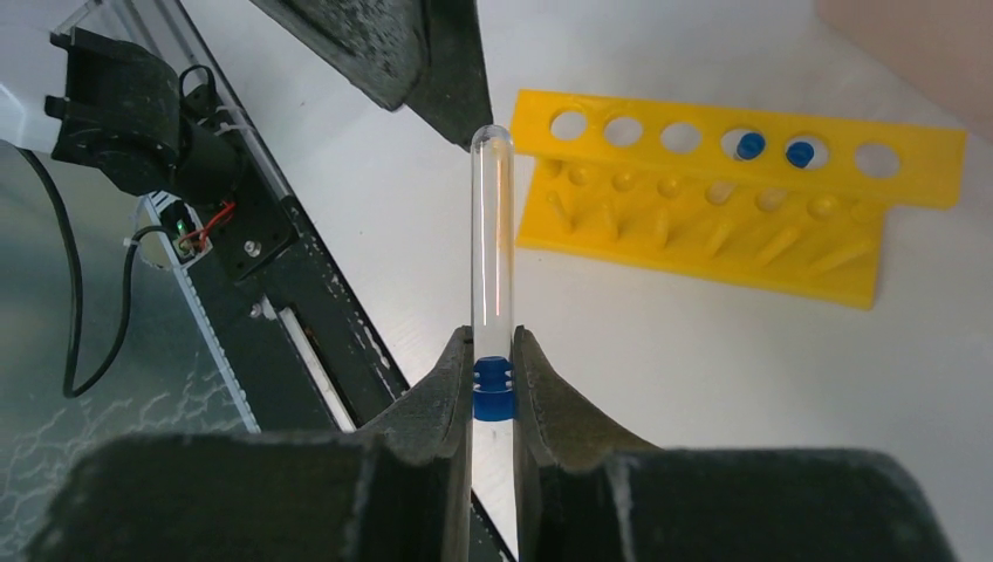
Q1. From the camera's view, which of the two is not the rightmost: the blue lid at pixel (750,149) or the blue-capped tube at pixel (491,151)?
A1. the blue-capped tube

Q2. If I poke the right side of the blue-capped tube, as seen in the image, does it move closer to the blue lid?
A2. no

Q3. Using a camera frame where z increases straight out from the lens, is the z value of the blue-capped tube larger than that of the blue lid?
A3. no

